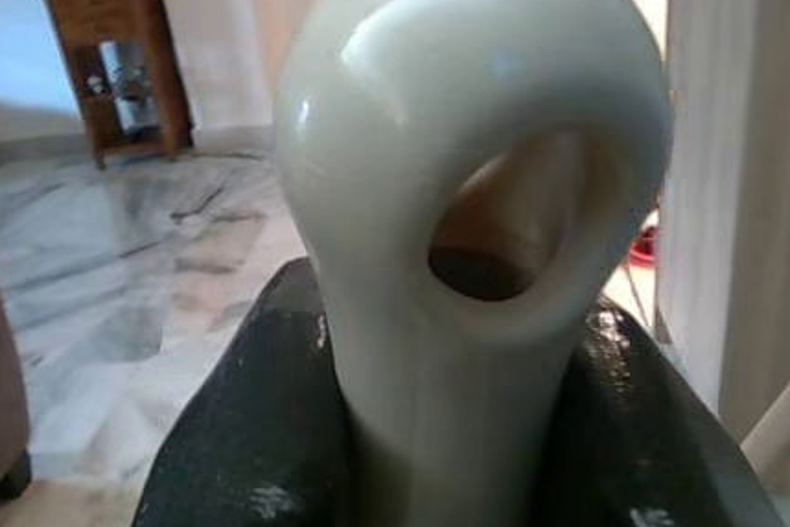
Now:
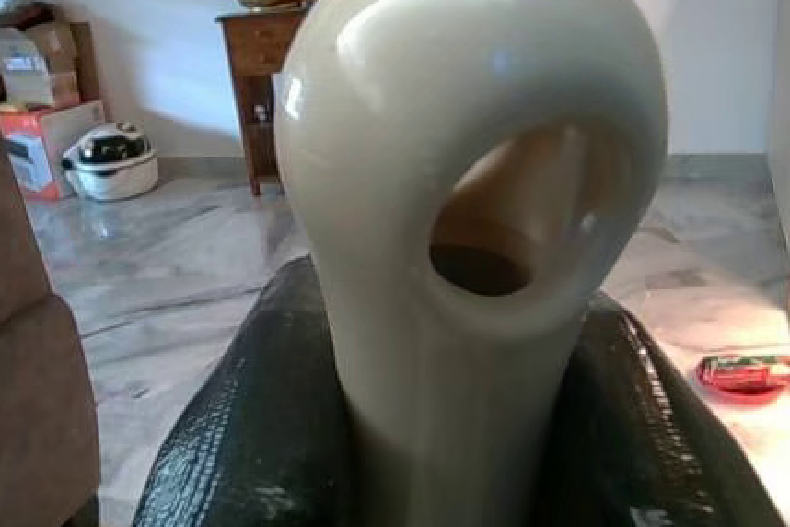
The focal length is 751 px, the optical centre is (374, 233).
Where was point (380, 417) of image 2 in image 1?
on the gripper
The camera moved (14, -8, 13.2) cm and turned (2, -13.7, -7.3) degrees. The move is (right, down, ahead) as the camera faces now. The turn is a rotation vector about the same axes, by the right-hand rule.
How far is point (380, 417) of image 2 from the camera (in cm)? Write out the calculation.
Same point in image 1: it moves with the camera, so can't triangulate
Estimated depth ≈ 7.5 cm
